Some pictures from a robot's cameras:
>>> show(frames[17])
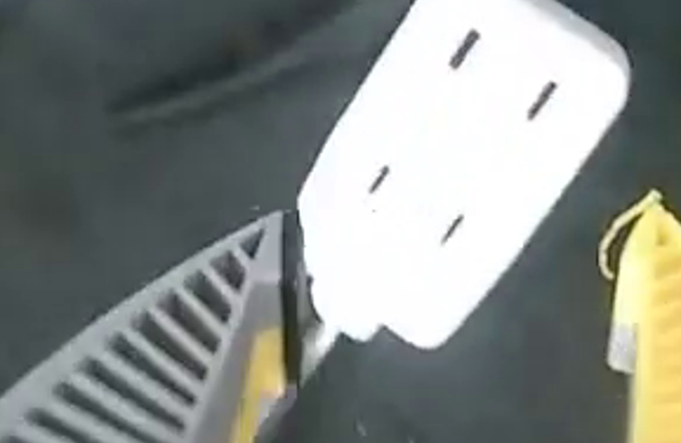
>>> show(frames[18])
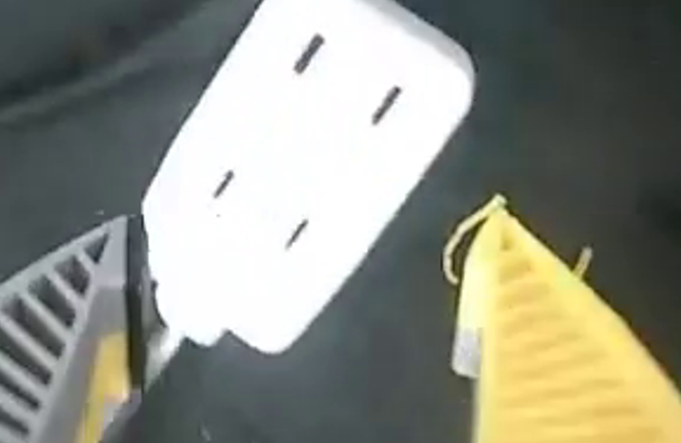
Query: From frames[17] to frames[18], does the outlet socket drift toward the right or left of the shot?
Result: left
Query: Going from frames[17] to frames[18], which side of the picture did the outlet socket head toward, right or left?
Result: left
